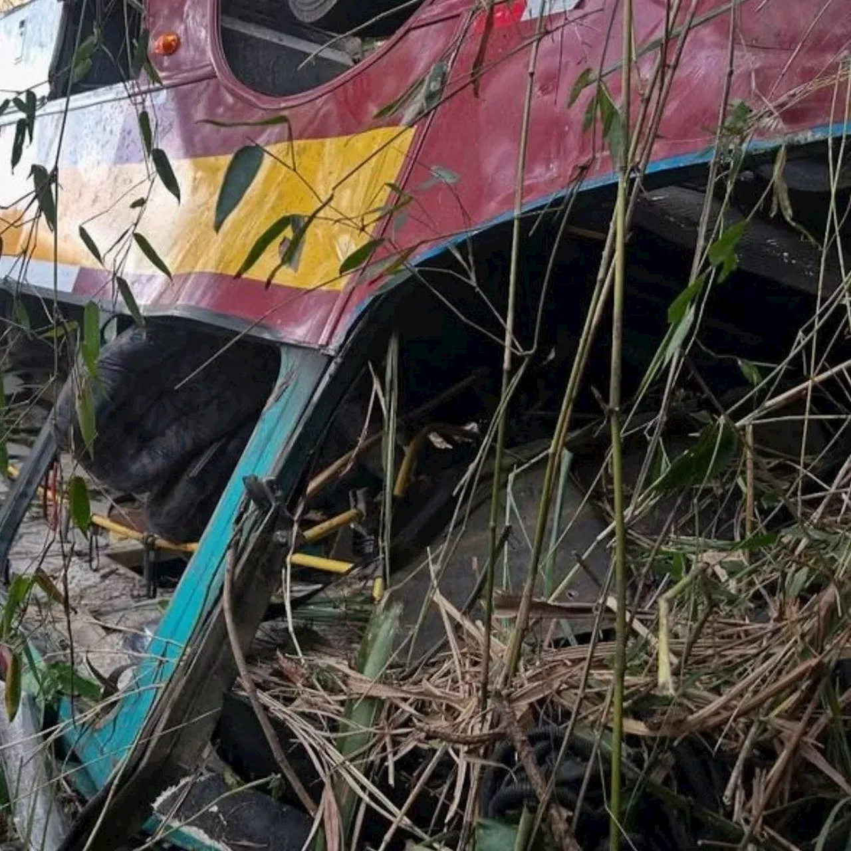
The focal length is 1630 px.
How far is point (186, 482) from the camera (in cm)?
435.9
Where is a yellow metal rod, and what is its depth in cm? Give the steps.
Position in the image: (194, 546)
Endpoints: (10, 477), (352, 566)
Apparent size = sqrt((352 - 10)^2 + (566 - 477)^2) = 353 px
Real size: about 94.6 cm
Distance from the camera = focal length * real size / apparent size = 1630 * 94.6 / 353 = 436.8 cm
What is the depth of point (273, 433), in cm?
356.3
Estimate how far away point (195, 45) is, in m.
4.278
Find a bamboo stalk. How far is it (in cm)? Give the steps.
Position in the image: (506, 356)
Endpoints: (481, 704), (542, 14)
Apparent size = sqrt((542 - 481)^2 + (704 - 14)^2) = 693 px
Real size: about 117.2 cm
Distance from the camera = focal length * real size / apparent size = 1630 * 117.2 / 693 = 275.7 cm
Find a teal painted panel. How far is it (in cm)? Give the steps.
Position in the image: (203, 568)
Endpoints: (91, 776), (319, 354)
Apparent size = sqrt((319 - 91)^2 + (776 - 354)^2) = 480 px
Real size: about 104.6 cm
Distance from the camera = focal length * real size / apparent size = 1630 * 104.6 / 480 = 355.2 cm
